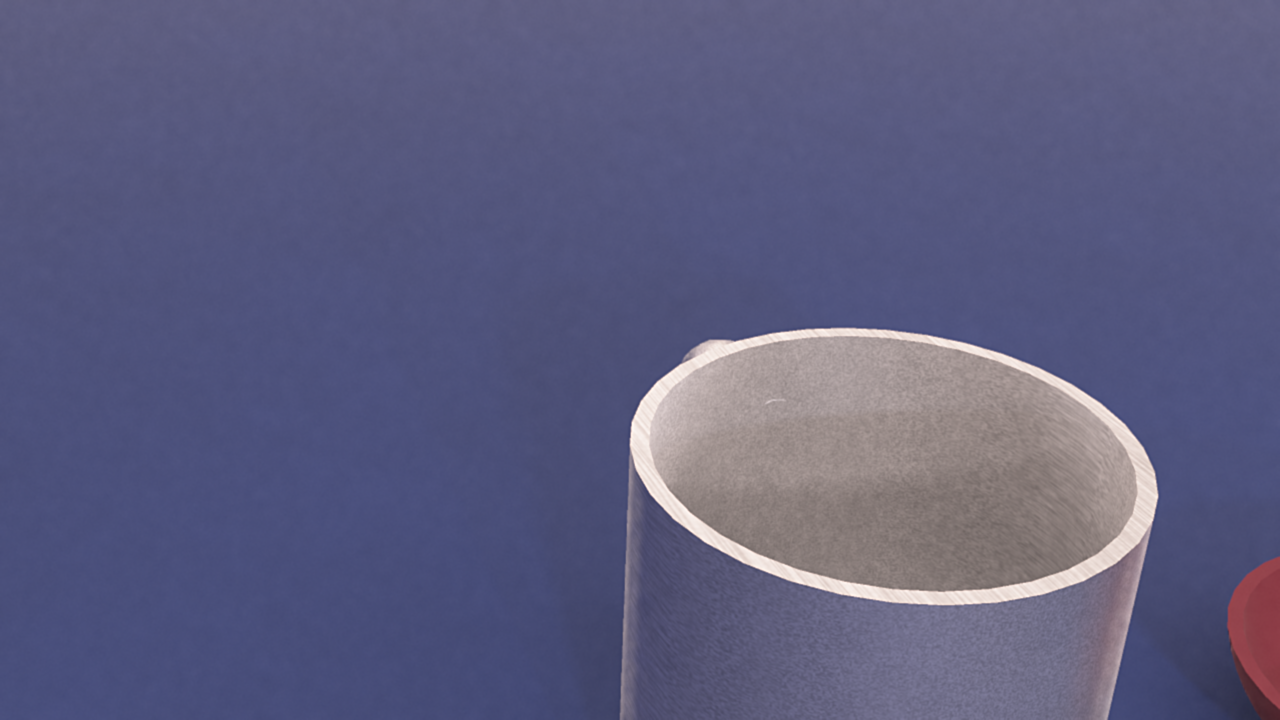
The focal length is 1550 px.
Find the distance between the mug near [883, 510] and the camera. Tell me briefly. The range from the camera to the mug near [883, 510] is 29.9 cm.
Find the distance between point [935, 470] and the camera. Tell me briefly. The range from the camera to point [935, 470] is 29.1 cm.
Find the distance between point [1246, 530] and the camera. Tell me briefly. The range from the camera to point [1246, 530] is 38.2 cm.
Find the distance between point [1024, 369] and the camera. Tell me briefly. The range from the camera to point [1024, 369] is 27.3 cm.
Find the distance between point [753, 35] and the camera. Tell me briefly. The range from the camera to point [753, 35] is 74.5 cm.
Find the distance between point [1223, 638] and the camera. Tell me briefly. The range from the camera to point [1223, 638] is 34.4 cm.
